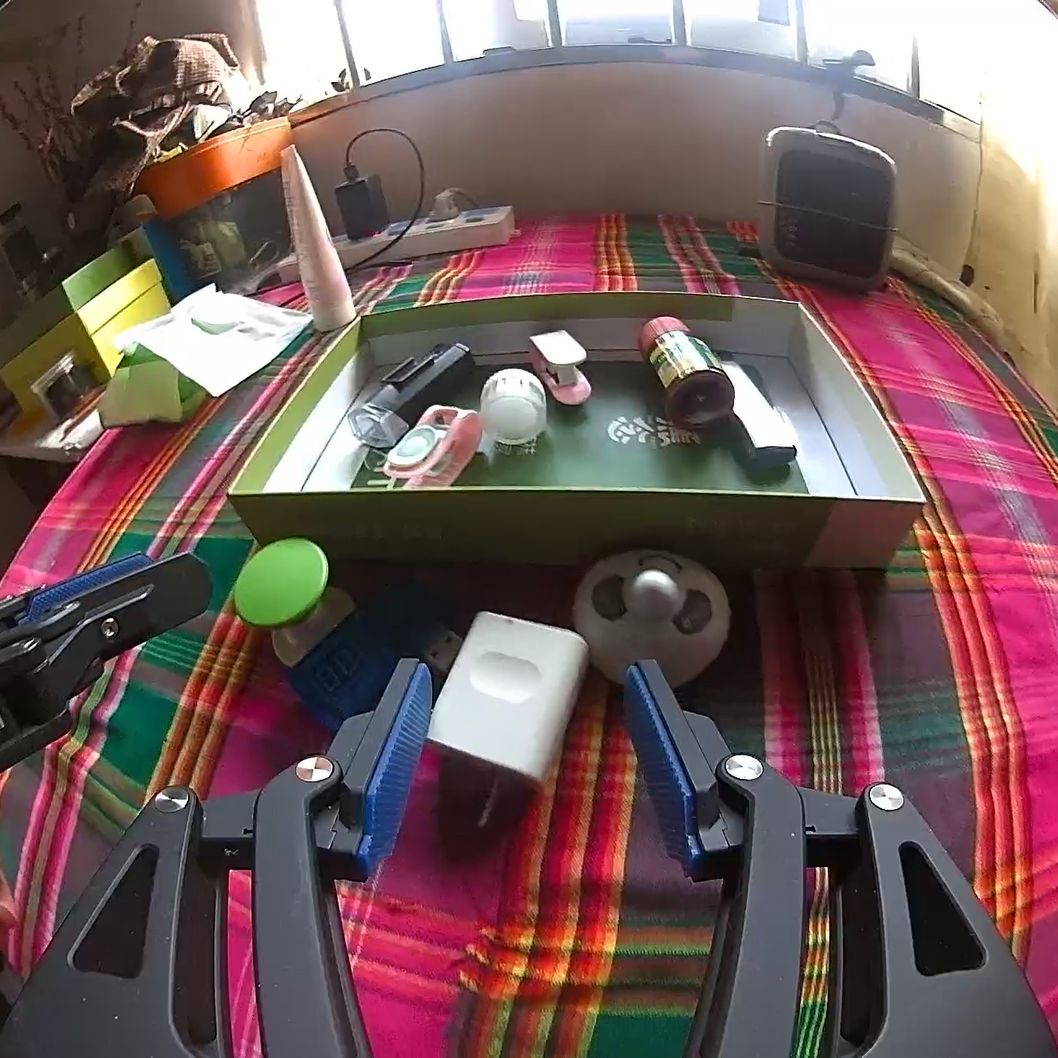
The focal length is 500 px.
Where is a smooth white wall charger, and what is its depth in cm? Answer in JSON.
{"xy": [506, 699], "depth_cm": 12.0}
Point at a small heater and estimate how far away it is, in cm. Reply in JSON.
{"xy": [827, 225], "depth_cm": 27.8}
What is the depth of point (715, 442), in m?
0.198
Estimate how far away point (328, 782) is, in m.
0.073
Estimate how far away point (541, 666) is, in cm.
12.4
